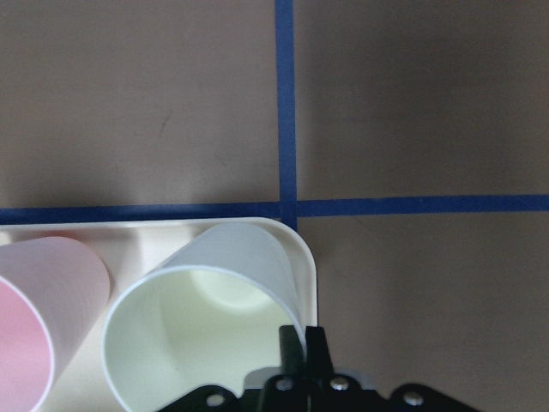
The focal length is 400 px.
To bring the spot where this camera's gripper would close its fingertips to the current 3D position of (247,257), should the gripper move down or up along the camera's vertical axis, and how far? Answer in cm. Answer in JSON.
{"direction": "up", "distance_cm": 3.7}

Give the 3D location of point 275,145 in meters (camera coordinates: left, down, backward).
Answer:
(0.001, -0.034, -0.225)

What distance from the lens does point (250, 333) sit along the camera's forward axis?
20.6 centimetres

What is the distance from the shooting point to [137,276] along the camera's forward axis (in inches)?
9.28

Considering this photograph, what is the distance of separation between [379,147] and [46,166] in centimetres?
19.0

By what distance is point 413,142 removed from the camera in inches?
8.86

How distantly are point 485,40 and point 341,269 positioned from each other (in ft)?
0.494

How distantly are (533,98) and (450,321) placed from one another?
138 mm

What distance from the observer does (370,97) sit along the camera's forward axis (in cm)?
22.1

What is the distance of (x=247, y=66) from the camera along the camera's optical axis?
21.8cm

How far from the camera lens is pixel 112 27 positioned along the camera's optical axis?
0.214m

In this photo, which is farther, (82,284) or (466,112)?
(466,112)

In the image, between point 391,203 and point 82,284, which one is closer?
point 82,284

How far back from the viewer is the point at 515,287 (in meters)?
0.239

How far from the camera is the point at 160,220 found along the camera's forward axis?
232 millimetres

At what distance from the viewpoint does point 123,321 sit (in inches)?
6.21

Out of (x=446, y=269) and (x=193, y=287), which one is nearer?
(x=193, y=287)

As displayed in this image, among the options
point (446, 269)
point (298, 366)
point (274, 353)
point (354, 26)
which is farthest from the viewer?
point (446, 269)

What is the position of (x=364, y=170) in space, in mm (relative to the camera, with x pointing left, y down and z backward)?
(-49, -20, -228)

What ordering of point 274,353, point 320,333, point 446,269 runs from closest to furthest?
1. point 320,333
2. point 274,353
3. point 446,269

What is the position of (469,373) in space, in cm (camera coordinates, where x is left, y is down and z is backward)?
(-12.0, 10.6, -24.8)

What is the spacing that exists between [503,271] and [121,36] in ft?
0.846

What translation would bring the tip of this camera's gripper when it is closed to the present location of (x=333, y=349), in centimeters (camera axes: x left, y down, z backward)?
(-2.2, 3.1, -8.5)

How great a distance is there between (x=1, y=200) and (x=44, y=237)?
0.109 feet

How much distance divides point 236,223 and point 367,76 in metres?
0.109

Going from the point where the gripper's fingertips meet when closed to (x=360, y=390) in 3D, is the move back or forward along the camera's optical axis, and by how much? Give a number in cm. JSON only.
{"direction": "back", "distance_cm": 4.9}

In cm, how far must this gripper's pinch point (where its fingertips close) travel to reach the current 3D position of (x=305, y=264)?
7.3
